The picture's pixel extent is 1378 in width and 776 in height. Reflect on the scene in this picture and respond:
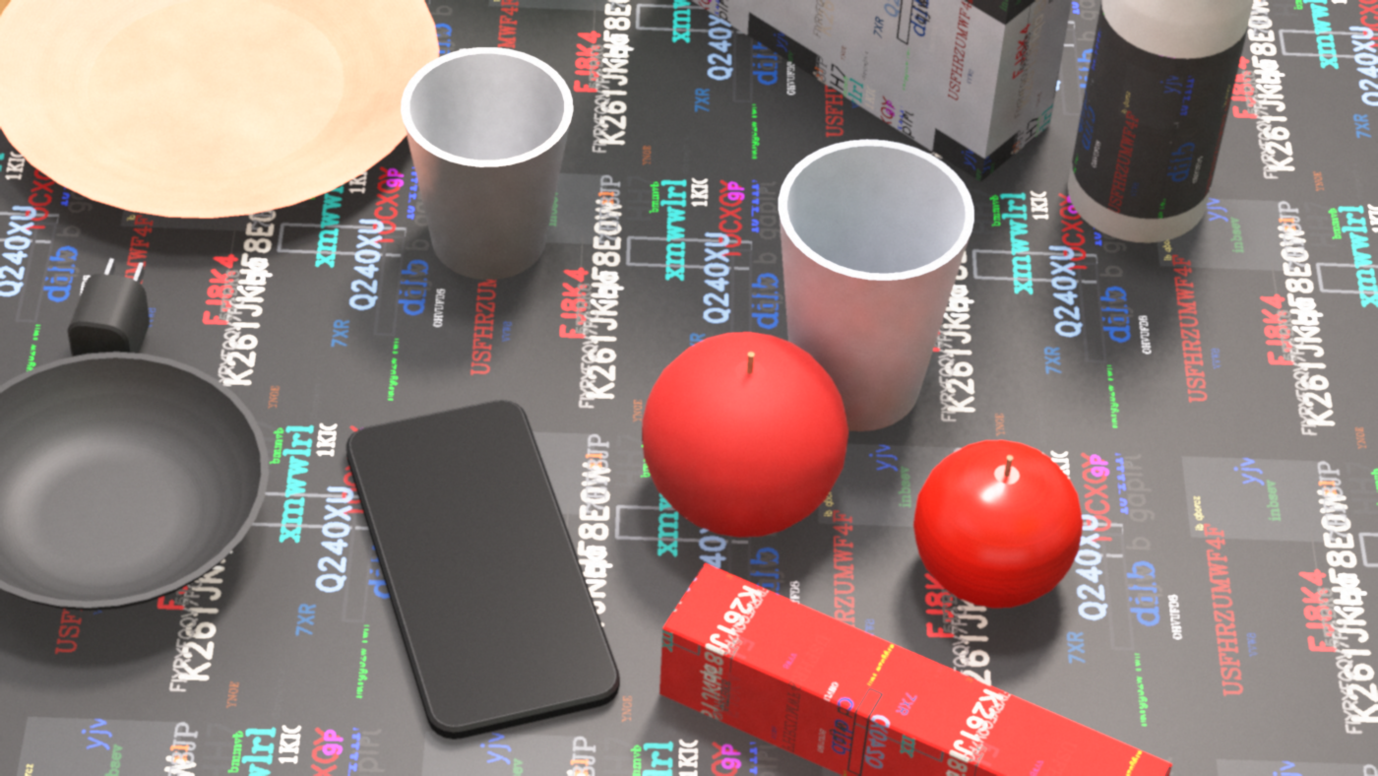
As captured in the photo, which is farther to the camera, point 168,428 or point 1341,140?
point 1341,140

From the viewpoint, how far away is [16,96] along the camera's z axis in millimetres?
1400

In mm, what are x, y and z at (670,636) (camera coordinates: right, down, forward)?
(-7, 94, 1187)

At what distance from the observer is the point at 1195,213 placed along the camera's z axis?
54.72 inches

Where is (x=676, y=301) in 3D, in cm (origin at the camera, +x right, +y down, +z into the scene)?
(-0.5, -3.7, 135.6)

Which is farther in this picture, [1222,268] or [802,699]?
[1222,268]

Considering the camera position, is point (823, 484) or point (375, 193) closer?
point (823, 484)

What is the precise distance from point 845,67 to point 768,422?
0.269 m

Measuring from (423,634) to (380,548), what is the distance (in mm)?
47

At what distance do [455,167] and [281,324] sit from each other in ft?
0.356

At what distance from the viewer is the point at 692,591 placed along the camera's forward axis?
1197mm

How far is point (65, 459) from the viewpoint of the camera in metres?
1.280

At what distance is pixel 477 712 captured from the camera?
3.937ft

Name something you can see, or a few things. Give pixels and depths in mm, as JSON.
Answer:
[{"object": "phone", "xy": [480, 570], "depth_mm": 1245}, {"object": "cup", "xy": [487, 124], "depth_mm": 1363}]

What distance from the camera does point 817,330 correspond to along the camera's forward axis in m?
1.265

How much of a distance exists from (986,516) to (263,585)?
0.288 metres

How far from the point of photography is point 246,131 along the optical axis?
1.409m

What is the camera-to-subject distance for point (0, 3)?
2.554 metres
